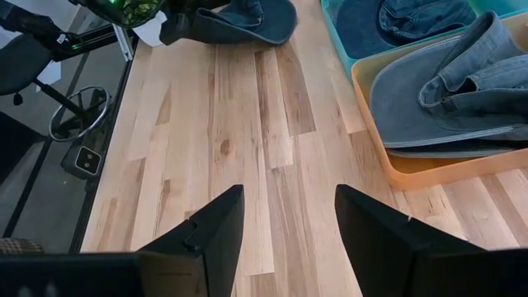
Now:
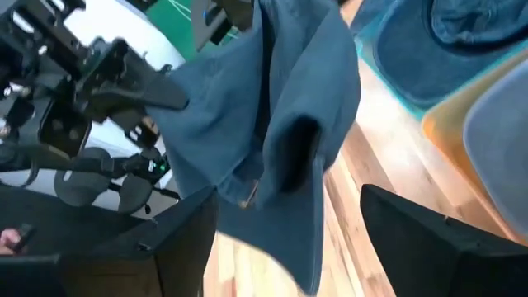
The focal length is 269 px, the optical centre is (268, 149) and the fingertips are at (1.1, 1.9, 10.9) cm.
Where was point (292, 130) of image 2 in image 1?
out of view
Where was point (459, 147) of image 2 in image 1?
[366, 94]
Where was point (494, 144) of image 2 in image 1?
[387, 97]
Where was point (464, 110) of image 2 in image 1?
[378, 70]
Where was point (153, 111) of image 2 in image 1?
out of view
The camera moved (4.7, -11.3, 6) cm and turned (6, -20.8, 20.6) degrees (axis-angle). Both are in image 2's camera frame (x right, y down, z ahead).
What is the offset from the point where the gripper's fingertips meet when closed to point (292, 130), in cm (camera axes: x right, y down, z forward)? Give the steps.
Same point in image 1: out of view, so can't triangulate
Depth ≈ 11.9 cm
Right of the camera = (x − centre x) × depth ÷ focal length = (292 − 268) × 11.9 ÷ 269 = 1.1 cm
Down from the camera = (y − centre y) × depth ÷ focal length = (130 − 149) × 11.9 ÷ 269 = -0.8 cm
Offset = (right, down, depth) − fingertips = (1.1, -0.8, 11.9) − (1.1, 1.9, 10.9) = (0.0, -2.7, 1.0) cm
Between the fingers? no
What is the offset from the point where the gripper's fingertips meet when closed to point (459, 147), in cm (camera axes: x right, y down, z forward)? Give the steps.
Same point in image 1: (366, 94)
Lens distortion: small
Corrected for the turn = (366, 94) rotated by (-6, 20.8, -20.6) degrees = (465, 58)
Parallax in y = 58 − 147 = -89 px
Pixels from centre = 58 − 149 = -91 px
Depth = (focal length × move down − pixels from centre × move ahead) ÷ parallax = (269 × (-11.3) − (-91) × 6) ÷ (-89) = (-3039.7 − (-546)) ÷ (-89) = -2493.7 ÷ (-89) = 28.0 cm
Right of the camera ≈ 20.2 cm
Down from the camera ≈ -0.2 cm
Offset = (right, down, depth) − fingertips = (20.2, -0.2, 28.0) − (1.1, 1.9, 10.9) = (19.1, -2.1, 17.1) cm
Between the fingers? no
